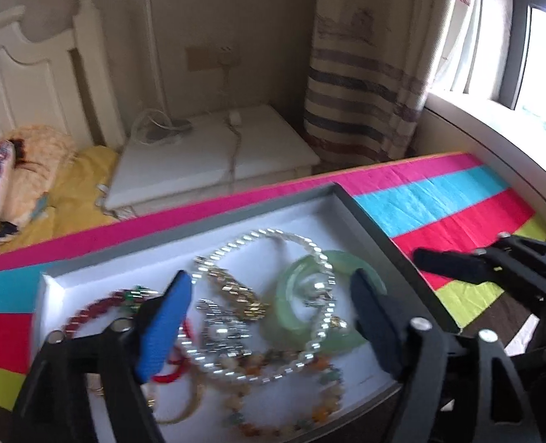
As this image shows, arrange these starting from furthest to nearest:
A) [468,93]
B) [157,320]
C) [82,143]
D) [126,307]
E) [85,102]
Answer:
[82,143]
[85,102]
[468,93]
[126,307]
[157,320]

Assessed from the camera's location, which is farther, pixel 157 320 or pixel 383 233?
pixel 383 233

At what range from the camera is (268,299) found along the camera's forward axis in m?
0.182

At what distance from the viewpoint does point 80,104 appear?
0.595 m

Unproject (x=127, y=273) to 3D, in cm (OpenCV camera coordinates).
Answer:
(-12.5, 4.7, 19.1)

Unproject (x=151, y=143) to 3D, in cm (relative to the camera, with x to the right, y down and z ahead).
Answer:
(-35.8, -22.4, 66.3)

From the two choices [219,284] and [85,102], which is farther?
[85,102]

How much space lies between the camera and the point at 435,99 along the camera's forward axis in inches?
15.68

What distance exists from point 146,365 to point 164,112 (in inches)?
31.39

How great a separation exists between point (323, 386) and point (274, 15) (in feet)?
3.063

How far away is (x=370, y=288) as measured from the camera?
0.092 m

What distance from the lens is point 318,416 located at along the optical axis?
0.376 ft

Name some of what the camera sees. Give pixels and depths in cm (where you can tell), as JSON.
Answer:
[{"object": "white nightstand", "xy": [211, 156], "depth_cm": 59.9}, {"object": "dark red bead bracelet", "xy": [95, 309]}, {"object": "green jade bangle", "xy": [293, 309]}, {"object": "striped cloth", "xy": [438, 193], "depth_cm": 27.0}, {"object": "pearl necklace", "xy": [316, 251]}, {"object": "curtain", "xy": [368, 82], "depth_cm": 53.9}]

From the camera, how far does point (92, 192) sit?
0.538 metres

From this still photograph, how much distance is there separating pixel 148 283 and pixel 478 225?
1.149ft

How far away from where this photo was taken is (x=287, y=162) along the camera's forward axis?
0.581 meters

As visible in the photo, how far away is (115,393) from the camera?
0.044 metres

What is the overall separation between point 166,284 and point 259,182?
0.419 meters
